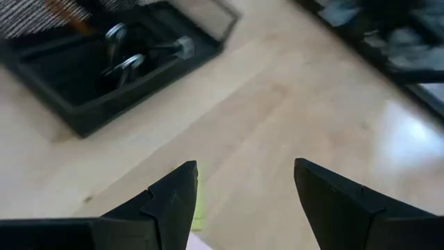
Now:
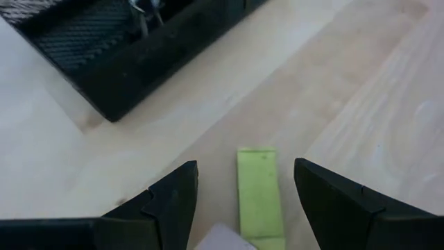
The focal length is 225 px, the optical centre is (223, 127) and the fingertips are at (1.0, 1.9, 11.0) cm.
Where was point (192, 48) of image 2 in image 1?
[143, 95]
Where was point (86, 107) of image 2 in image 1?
[56, 128]
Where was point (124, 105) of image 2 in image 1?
[91, 129]
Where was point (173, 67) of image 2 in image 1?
[129, 106]
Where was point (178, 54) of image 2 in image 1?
[134, 98]
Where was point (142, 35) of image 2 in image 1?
[118, 84]
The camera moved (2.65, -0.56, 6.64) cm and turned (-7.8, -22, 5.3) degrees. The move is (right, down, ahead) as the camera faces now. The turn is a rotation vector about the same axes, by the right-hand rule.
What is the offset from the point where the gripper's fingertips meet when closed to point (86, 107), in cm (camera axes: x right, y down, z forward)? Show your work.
In image 1: (56, 128)
Lens distortion: small
With the camera's turn undone = (56, 128) rotated by (7.8, 22, -5.3) degrees = (163, 109)
Shift in x = 163 - 86 = 77 px
Pixels from centre = 163 - 223 = -60 px
Depth = (focal length * move right - pixels from centre * move ahead) / shift = (225 * 2.65 - (-60) * 6.64) / 77 = (596.25 - (-398.4)) / 77 = 994.65 / 77 = 12.9 cm
Right of the camera ~ -8.0 cm
Down from the camera ~ -1.1 cm
Offset = (right, down, depth) - fingertips = (-8.0, -1.1, 12.9) - (1.0, 1.9, 11.0) = (-9.0, -3.0, 1.9) cm
Would the fingertips close on that exact spot? no
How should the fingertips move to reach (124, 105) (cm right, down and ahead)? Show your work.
In image 1: (91, 129)
Lens distortion: small
With the camera's turn undone = (91, 129) rotated by (7.8, 22, -5.3) degrees = (189, 107)
Shift in x = 189 - 124 = 65 px
Pixels from centre = 189 - 223 = -34 px
Depth = (focal length * move right - pixels from centre * move ahead) / shift = (225 * 2.65 - (-34) * 6.64) / 65 = (596.25 - (-225.76)) / 65 = 822.01 / 65 = 12.6 cm
Right of the camera = (x - centre x) * depth / focal length = (124 - 223) * 12.6 / 225 = -5.5 cm
Down from the camera = (y - centre y) * depth / focal length = (105 - 127) * 12.6 / 225 = -1.2 cm
Offset = (right, down, depth) - fingertips = (-5.5, -1.2, 12.6) - (1.0, 1.9, 11.0) = (-6.5, -3.1, 1.6) cm
Would the fingertips close on that exact spot? no
